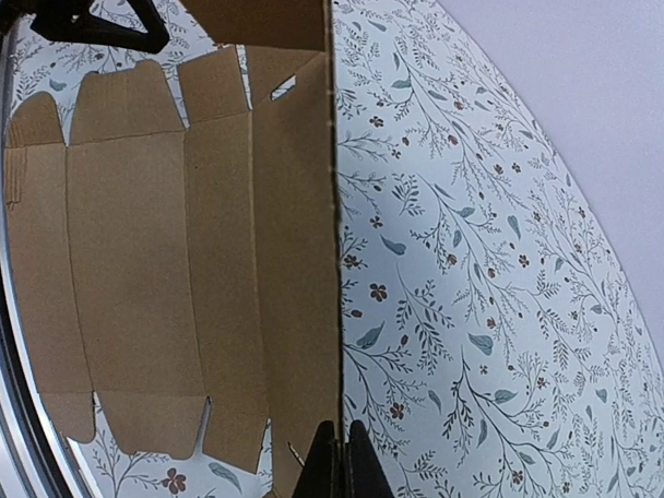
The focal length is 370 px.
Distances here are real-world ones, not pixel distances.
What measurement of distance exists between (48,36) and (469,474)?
46.0 centimetres

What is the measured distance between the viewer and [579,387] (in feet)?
1.19

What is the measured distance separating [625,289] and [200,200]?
60.5cm

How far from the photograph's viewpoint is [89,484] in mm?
194

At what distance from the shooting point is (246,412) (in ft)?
0.72

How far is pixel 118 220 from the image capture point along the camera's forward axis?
20.7cm

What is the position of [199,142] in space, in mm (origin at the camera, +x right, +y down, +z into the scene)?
(-77, -61, 201)

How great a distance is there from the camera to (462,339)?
1.096 ft

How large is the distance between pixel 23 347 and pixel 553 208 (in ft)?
2.01

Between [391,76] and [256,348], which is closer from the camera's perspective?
[256,348]

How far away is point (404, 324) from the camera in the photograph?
320 millimetres

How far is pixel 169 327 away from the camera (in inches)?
8.62

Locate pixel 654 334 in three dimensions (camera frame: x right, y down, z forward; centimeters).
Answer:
(53.5, 14.5, 44.5)

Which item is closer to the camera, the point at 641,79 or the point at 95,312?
the point at 95,312

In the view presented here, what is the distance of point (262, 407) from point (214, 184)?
0.14 meters

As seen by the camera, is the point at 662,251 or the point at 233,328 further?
the point at 662,251

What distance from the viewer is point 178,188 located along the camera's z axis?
0.684ft

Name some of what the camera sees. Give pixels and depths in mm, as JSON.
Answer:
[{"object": "sheet", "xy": [150, 258], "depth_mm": 213}]
